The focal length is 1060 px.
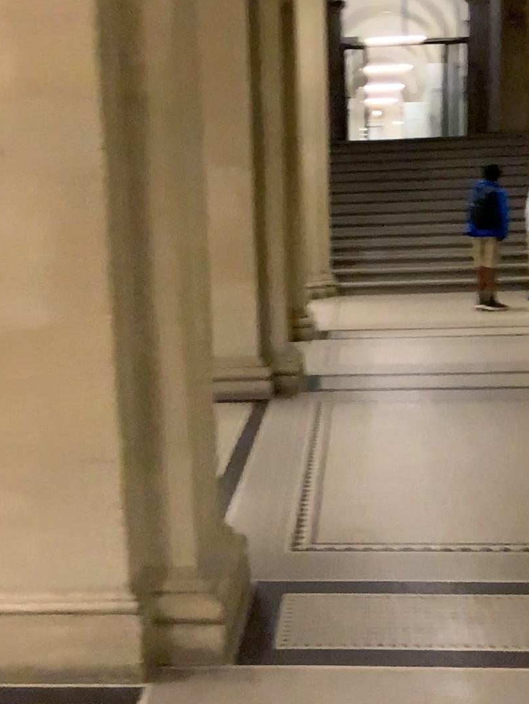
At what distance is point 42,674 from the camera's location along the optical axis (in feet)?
10.8

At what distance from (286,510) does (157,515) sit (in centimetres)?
149

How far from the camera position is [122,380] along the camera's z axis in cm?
326

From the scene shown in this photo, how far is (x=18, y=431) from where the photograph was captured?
3228mm

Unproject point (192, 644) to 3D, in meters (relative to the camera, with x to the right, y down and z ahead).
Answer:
(-0.23, 0.93, 3.36)

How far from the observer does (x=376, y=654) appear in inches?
134

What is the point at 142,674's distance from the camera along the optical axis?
331 centimetres

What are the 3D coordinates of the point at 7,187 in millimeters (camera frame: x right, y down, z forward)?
(-754, -485, 3112)

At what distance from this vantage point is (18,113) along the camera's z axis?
3072 millimetres

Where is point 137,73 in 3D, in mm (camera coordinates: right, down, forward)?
(-381, -837, 3164)

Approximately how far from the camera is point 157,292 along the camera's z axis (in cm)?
330

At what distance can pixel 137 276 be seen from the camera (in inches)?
129

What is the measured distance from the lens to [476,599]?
149 inches
